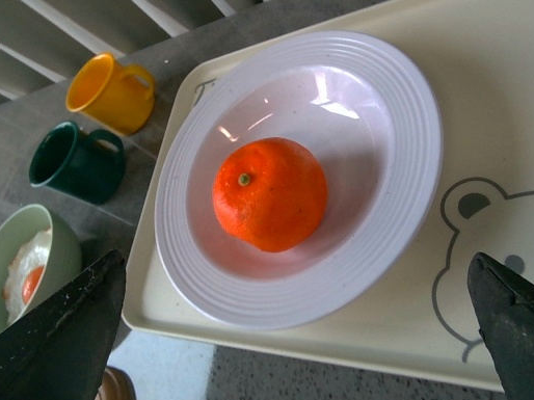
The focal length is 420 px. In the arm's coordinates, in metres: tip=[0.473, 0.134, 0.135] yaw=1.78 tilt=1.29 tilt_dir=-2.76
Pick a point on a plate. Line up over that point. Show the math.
Plate: at (338, 92)
Going straight down, the gripper lands at: (436, 399)
Offset right in the image ≈ -0.010 m
Offset up in the image ≈ 0.195 m
Image right, in the arm's axes = (cos(yaw), sin(yaw)) = (cos(1.78), sin(1.78)) = (-0.208, 0.978)
Image up, in the arm's axes = (-sin(yaw), cos(yaw)) = (-0.978, -0.208)
Move = offset right × image right + offset up × image up = -0.010 × (-0.208, 0.978) + 0.195 × (-0.978, -0.208) = (-0.189, -0.050) m
Target = tip + move = (0.473, 0.134) + (-0.189, -0.050) = (0.284, 0.084) m
Length of the move = √((-0.189)² + (-0.050)²) = 0.196 m
Already lined up (within 0.02 m)? 0.196 ≥ 0.02, so no
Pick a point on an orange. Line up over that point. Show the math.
Orange: at (270, 186)
Going straight down, the gripper lands at: (436, 399)
Offset right in the image ≈ -0.053 m
Offset up in the image ≈ 0.104 m
Image right, in the arm's axes = (cos(yaw), sin(yaw)) = (cos(1.78), sin(1.78)) = (-0.208, 0.978)
Image up, in the arm's axes = (-sin(yaw), cos(yaw)) = (-0.978, -0.208)
Move = offset right × image right + offset up × image up = -0.053 × (-0.208, 0.978) + 0.104 × (-0.978, -0.208) = (-0.091, -0.073) m
Target = tip + move = (0.473, 0.134) + (-0.091, -0.073) = (0.382, 0.061) m
Length of the move = √((-0.091)² + (-0.073)²) = 0.117 m
Already lined up (within 0.02 m)? 0.117 ≥ 0.02, so no
